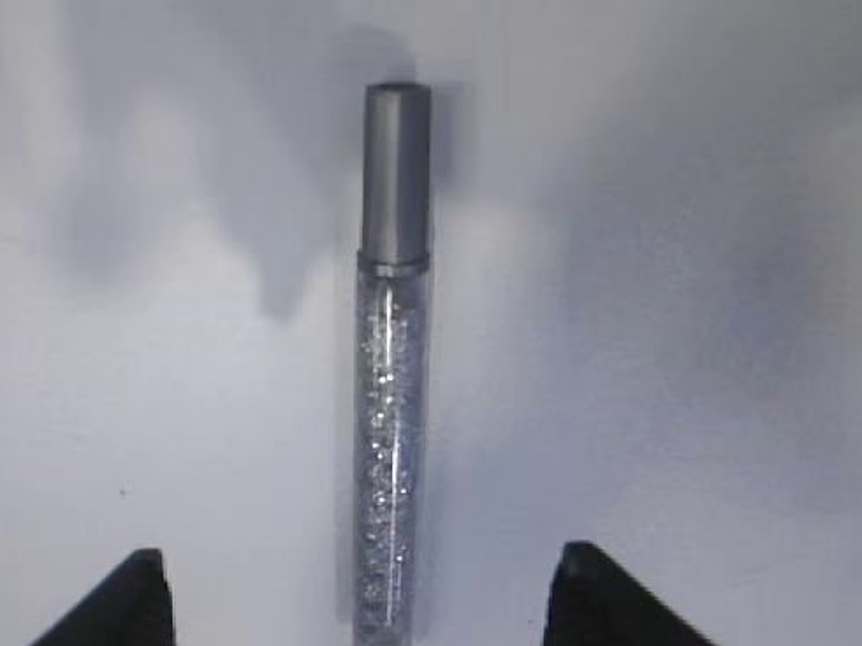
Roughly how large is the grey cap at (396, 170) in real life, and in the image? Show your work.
Physical size ~ 3.1 cm
Edge pixels: (394, 263), (399, 84)
Size in pixels = sqrt((399 - 394)**2 + (263 - 84)**2) = 179 px
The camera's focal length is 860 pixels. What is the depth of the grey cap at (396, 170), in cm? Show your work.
Distance from the camera = focal length * physical size / size in pixels = 860 * 3.1 / 179 = 14.9 cm
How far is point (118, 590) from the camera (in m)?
0.103
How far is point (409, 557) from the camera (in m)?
0.191
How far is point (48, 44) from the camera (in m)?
0.153
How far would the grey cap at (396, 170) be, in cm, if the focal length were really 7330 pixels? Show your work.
Distance from the camera = focal length * physical size / size in pixels = 7330 * 3.1 / 179 = 126.9 cm
